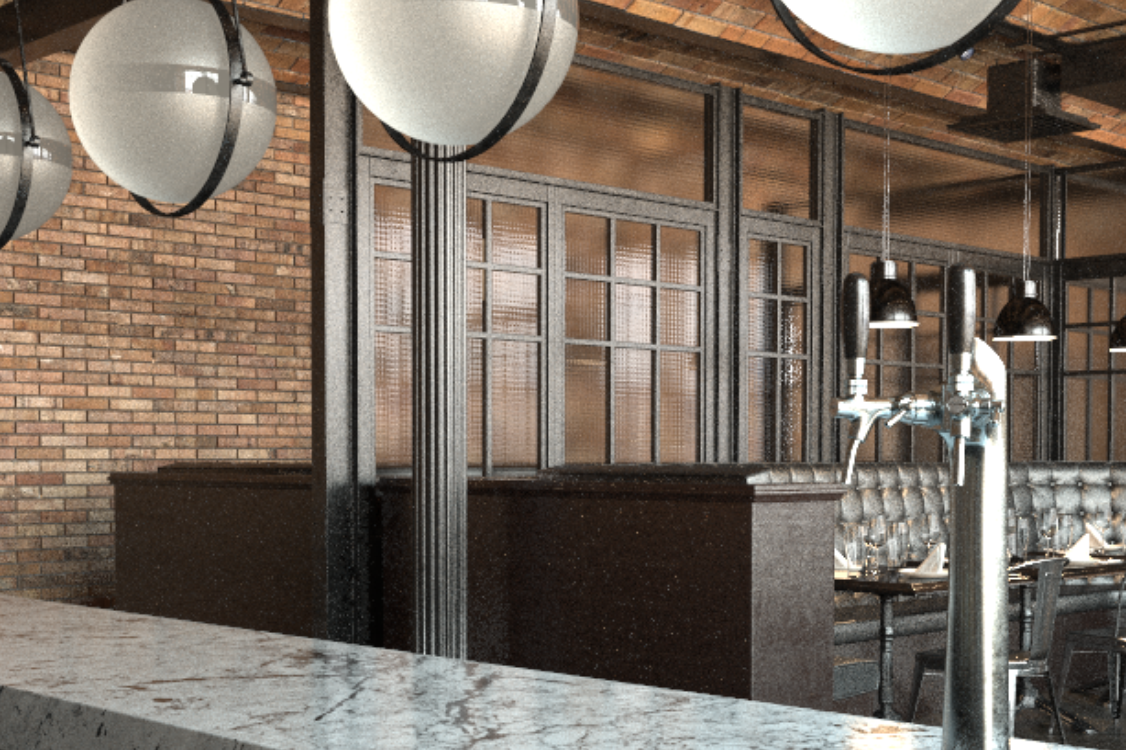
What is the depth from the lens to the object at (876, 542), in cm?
669.4
